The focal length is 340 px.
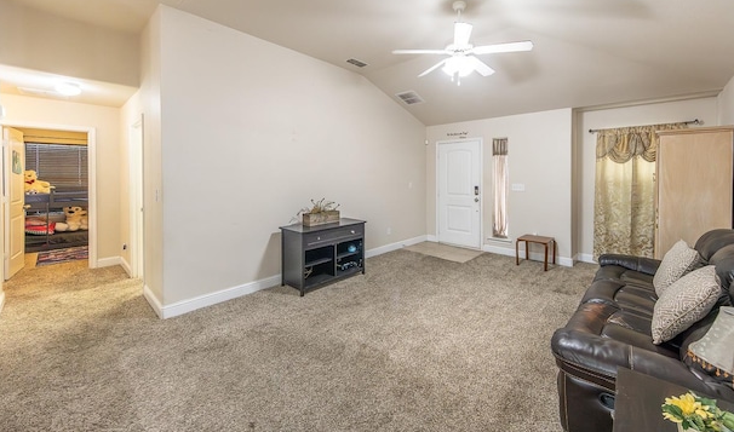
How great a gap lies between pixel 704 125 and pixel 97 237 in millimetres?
8312

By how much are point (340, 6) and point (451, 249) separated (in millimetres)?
4270

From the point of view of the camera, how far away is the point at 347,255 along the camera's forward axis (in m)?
4.53

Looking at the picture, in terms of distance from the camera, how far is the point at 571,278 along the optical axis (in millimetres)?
4414

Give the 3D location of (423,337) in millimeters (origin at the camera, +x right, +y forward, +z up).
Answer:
(470, 2846, -1013)

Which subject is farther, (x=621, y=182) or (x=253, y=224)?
(x=621, y=182)

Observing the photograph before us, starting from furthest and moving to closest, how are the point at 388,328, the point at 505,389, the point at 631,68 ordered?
1. the point at 631,68
2. the point at 388,328
3. the point at 505,389

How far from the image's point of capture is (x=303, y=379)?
2256 mm

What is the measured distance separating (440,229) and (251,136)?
4.11m

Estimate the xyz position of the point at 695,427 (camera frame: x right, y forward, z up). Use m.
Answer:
(0.79, 0.82, -0.51)

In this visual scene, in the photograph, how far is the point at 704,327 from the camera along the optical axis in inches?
62.5

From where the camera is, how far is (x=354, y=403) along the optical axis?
79.2 inches

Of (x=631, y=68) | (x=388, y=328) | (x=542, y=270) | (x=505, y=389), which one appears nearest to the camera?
(x=505, y=389)

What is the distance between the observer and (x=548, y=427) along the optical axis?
181cm

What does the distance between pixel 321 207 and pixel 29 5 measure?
134 inches

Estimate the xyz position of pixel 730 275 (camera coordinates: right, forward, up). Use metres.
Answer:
(2.01, 1.88, -0.33)

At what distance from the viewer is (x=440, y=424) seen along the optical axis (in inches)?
72.6

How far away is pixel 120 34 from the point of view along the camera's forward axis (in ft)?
12.1

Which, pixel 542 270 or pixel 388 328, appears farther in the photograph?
pixel 542 270

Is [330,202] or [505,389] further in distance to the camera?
[330,202]

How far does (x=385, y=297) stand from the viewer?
12.4 feet

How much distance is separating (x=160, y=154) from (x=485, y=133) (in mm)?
4885

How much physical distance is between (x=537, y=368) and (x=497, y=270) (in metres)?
2.56
